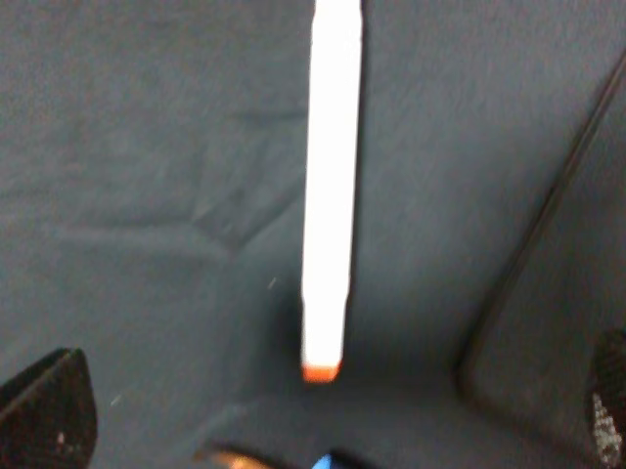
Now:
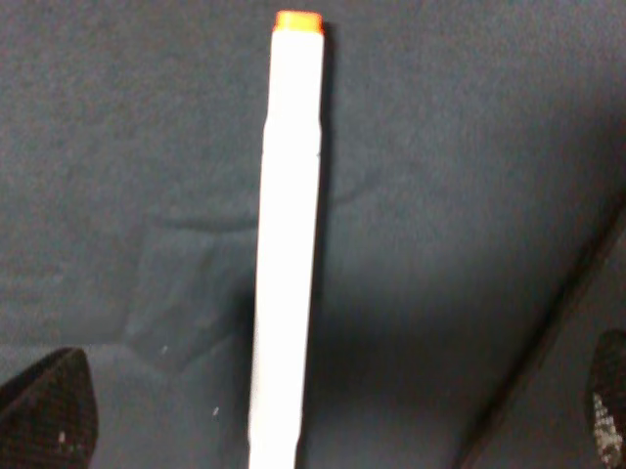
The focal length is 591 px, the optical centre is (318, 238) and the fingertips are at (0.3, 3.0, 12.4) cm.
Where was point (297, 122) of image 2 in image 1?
[342, 12]
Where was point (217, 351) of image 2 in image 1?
[273, 228]
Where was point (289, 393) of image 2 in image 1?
[338, 255]
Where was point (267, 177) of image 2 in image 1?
[315, 64]
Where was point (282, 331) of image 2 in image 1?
[332, 199]
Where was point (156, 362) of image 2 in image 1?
[221, 241]
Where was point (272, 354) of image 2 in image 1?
[323, 220]
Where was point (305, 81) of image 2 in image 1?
out of view
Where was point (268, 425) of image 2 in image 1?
[321, 285]
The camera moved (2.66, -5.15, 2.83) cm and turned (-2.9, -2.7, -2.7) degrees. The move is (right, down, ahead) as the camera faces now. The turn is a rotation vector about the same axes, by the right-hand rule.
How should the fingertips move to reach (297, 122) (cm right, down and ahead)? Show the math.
Match in image 1: (342, 12)
Lens distortion: small
With the camera's turn undone = (342, 12) rotated by (2.9, 2.7, 2.7) degrees = (382, -22)
Disparity in y = -22 - 122 = -144 px
Pixels from centre = -22 - 238 = -260 px
Depth = (focal length × move down - pixels from centre × move ahead) / disparity = (591 × (-5.15) - (-260) × 2.83) / (-144) = (-3043.65 - (-735.8)) / (-144) = -2307.85 / (-144) = 16.0 cm
Right of the camera = (x - centre x) × depth / focal length = (297 - 318) × 16.0 / 591 = -0.6 cm
Down from the camera = (y - centre y) × depth / focal length = (122 - 238) × 16.0 / 591 = -3.1 cm
Offset = (right, down, depth) - fingertips = (-0.6, -3.1, 16.0) - (0.3, 3.0, 12.4) = (-0.9, -6.1, 3.6) cm
Between the fingers? no
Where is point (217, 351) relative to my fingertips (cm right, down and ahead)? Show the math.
Match in image 1: (273, 228)
Lens distortion: small
With the camera's turn undone = (273, 228) rotated by (2.9, 2.7, 2.7) degrees = (302, 197)
Disparity in y = 197 - 351 = -154 px
Pixels from centre = 197 - 238 = -41 px
Depth = (focal length × move down - pixels from centre × move ahead) / disparity = (591 × (-5.15) - (-41) × 2.83) / (-154) = (-3043.65 - (-116.03)) / (-154) = -2927.62 / (-154) = 19.0 cm
Right of the camera = (x - centre x) × depth / focal length = (217 - 318) × 19.0 / 591 = -3.2 cm
Down from the camera = (y - centre y) × depth / focal length = (351 - 238) × 19.0 / 591 = 3.6 cm
Offset = (right, down, depth) - fingertips = (-3.2, 3.6, 19.0) - (0.3, 3.0, 12.4) = (-3.5, 0.6, 6.6) cm
Between the fingers? no
